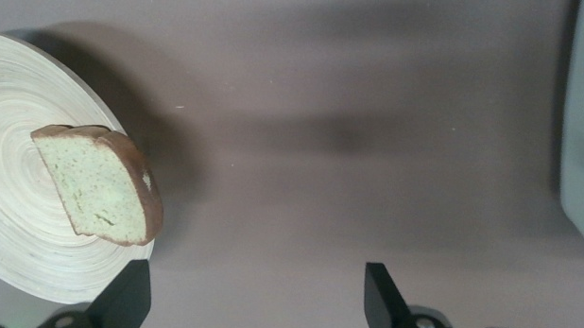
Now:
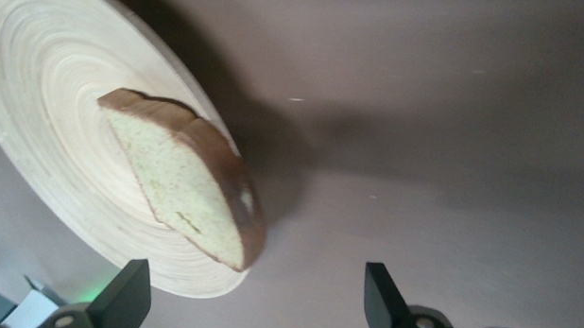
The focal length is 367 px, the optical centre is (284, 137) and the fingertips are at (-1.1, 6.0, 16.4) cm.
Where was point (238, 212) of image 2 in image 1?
[140, 189]
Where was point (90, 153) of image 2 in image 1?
[8, 187]
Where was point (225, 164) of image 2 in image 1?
[131, 155]
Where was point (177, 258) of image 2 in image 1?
[88, 270]
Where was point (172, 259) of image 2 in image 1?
[83, 273]
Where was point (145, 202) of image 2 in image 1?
[63, 221]
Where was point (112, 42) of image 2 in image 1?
[46, 88]
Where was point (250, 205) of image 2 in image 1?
[149, 185]
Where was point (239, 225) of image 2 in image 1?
[142, 198]
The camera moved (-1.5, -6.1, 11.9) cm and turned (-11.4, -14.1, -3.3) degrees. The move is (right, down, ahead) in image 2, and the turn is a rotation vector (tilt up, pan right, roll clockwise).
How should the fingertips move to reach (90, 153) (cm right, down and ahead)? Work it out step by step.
In image 1: (8, 187)
Lens distortion: small
Corrected for the turn = (8, 187) rotated by (11.4, 14.1, 3.3) degrees = (130, 100)
Parallax in y = 100 − 153 = -53 px
Pixels from centre = 100 − 137 = -37 px
Depth = (focal length × move down − pixels from centre × move ahead) ÷ parallax = (367 × (-6.1) − (-37) × 11.9) ÷ (-53) = (-2238.7 − (-440.3)) ÷ (-53) = -1798.4 ÷ (-53) = 33.9 cm
Right of the camera ≈ -18.1 cm
Down from the camera ≈ 1.5 cm
From the fingertips = (right, down, depth) − fingertips = (-18.1, 1.5, 33.9) − (-1.1, 6.0, 16.4) = (-17.0, -4.5, 17.5) cm
Between the fingers? no
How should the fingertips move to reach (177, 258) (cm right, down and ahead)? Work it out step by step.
In image 1: (88, 270)
Lens distortion: small
Corrected for the turn = (88, 270) rotated by (11.4, 14.1, 3.3) degrees = (194, 176)
Parallax in y = 176 − 258 = -82 px
Pixels from centre = 176 − 137 = 39 px
Depth = (focal length × move down − pixels from centre × move ahead) ÷ parallax = (367 × (-6.1) − 39 × 11.9) ÷ (-82) = (-2238.7 − 464.1) ÷ (-82) = -2702.8 ÷ (-82) = 33.0 cm
Right of the camera = (x − centre x) × depth ÷ focal length = (177 − 284) × 33.0 ÷ 367 = -9.6 cm
Down from the camera = (y − centre y) × depth ÷ focal length = (258 − 137) × 33.0 ÷ 367 = 10.9 cm
From the fingertips = (right, down, depth) − fingertips = (-9.6, 10.9, 33.0) − (-1.1, 6.0, 16.4) = (-8.5, 4.9, 16.6) cm
Between the fingers? no
